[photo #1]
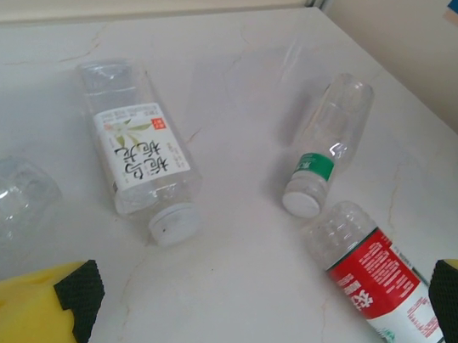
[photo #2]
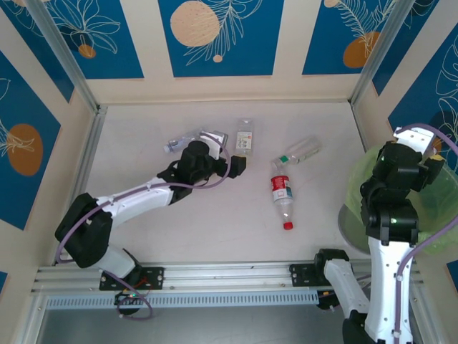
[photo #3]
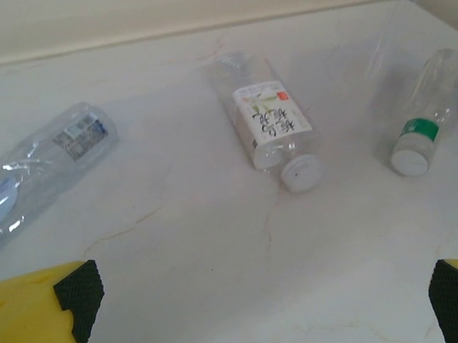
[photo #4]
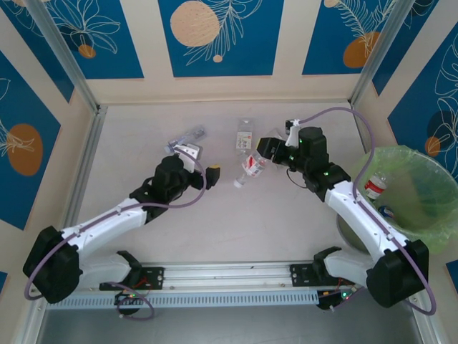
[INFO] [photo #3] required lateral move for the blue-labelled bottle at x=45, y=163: left
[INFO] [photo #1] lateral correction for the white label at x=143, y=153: left
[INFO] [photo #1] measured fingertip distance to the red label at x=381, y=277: 21.1 cm
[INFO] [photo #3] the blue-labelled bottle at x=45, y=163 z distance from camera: 27.7 cm
